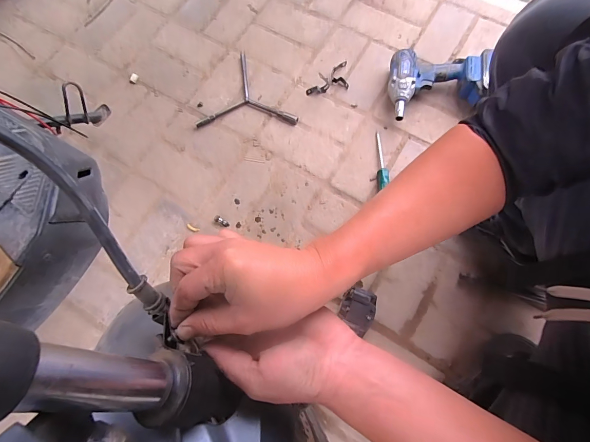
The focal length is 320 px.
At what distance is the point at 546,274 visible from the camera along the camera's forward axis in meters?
0.39

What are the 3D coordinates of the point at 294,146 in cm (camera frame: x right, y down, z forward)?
(0.0, -17.1, 74.6)

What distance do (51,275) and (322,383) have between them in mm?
333

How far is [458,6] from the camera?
839mm

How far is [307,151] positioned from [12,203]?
52.9 cm

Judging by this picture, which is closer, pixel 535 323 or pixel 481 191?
pixel 481 191

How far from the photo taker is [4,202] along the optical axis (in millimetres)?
366

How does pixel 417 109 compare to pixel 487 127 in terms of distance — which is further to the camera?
pixel 417 109

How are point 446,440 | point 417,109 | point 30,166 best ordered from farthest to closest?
point 417,109 > point 30,166 > point 446,440

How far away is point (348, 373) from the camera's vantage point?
9.07 inches

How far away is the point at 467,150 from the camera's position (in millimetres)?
278

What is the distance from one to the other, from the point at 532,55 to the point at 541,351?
316 millimetres

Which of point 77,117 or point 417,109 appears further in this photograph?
point 417,109

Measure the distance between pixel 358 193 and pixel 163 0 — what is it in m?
0.76

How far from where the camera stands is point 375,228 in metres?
0.26

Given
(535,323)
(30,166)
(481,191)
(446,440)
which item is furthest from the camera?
(535,323)

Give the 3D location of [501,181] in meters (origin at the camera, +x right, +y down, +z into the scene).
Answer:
(0.177, -0.033, 0.274)

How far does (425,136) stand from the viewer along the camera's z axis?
0.73 m

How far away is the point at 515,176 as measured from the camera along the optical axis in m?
0.28

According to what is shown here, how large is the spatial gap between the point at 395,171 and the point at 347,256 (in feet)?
1.66

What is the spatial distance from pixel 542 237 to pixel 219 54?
2.642 feet

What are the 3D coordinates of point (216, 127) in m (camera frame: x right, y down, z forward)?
(-0.183, -0.219, 0.768)

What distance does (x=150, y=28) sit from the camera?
34.28 inches
